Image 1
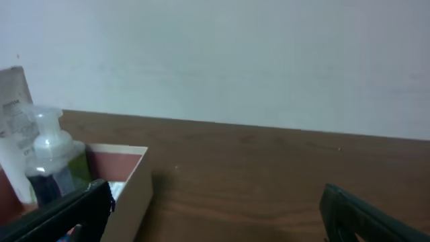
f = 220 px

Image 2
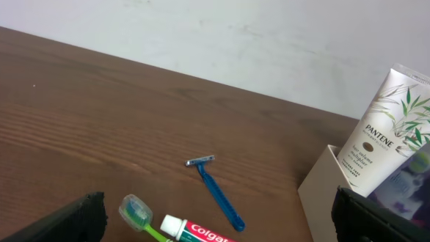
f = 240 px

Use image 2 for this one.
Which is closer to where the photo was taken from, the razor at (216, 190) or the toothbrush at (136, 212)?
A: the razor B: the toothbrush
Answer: B
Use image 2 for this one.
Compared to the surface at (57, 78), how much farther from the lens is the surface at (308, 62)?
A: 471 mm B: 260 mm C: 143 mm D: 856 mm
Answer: C
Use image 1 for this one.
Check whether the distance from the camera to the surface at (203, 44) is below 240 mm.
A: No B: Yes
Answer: A
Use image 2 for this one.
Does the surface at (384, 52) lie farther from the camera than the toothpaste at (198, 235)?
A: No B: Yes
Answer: B
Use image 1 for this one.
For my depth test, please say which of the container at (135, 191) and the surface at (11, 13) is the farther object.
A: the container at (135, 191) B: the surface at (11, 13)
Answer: B
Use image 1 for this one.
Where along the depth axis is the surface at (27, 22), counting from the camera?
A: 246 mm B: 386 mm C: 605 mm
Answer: C
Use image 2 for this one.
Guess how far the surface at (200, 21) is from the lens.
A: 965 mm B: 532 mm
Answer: B
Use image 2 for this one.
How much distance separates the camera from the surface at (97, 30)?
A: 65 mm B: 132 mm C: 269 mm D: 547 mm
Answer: D
